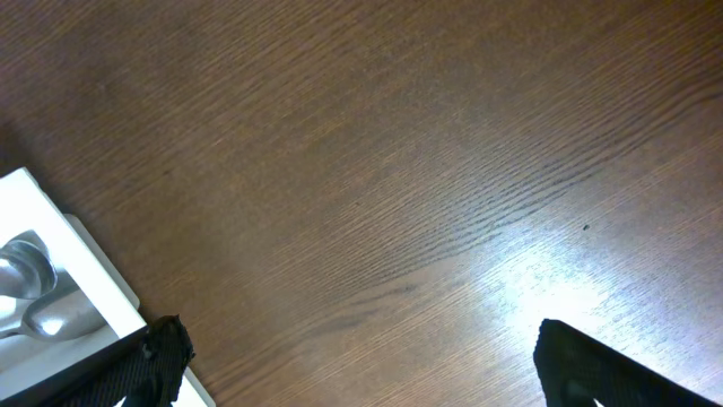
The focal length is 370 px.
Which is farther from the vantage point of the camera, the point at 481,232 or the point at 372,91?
the point at 481,232

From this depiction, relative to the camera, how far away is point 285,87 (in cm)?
24.6

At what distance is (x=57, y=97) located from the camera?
0.778 feet

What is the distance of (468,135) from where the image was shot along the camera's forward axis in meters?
0.261

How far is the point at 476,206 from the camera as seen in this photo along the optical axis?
27.3cm

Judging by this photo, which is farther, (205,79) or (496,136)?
(496,136)

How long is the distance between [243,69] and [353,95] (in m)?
0.075

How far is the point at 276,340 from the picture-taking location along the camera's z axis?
0.284 m

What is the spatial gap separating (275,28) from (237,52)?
29 mm

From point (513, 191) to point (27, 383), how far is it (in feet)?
1.218

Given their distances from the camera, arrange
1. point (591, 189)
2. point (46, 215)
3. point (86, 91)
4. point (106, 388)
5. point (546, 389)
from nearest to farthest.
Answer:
1. point (106, 388)
2. point (546, 389)
3. point (46, 215)
4. point (86, 91)
5. point (591, 189)

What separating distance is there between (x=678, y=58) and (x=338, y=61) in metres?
0.244

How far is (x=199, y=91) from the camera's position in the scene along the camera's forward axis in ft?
0.797

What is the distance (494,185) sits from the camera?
0.270 metres

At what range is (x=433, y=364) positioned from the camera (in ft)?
0.975

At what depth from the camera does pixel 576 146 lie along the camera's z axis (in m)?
0.269

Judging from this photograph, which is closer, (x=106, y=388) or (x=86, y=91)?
(x=106, y=388)

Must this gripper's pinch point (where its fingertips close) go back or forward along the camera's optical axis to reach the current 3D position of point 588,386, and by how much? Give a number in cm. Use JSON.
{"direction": "back", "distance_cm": 2.1}

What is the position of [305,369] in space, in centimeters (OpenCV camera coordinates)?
(-4.2, 13.3, 29.0)

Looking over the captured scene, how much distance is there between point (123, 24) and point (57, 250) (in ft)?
0.475

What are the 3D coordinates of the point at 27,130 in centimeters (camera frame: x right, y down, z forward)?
(-21.9, -4.7, 24.0)

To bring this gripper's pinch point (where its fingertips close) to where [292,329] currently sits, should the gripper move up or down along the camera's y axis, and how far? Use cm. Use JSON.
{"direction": "down", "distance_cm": 6.4}

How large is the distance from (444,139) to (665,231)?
196 mm

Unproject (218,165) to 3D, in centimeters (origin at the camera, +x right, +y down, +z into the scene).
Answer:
(-9.7, -2.5, 25.4)

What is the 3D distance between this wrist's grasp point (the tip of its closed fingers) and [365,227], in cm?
17.6

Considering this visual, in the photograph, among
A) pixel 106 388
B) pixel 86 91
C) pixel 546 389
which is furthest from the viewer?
pixel 86 91

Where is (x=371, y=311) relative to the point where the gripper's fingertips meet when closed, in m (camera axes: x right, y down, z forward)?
(0.010, 0.050, 0.189)
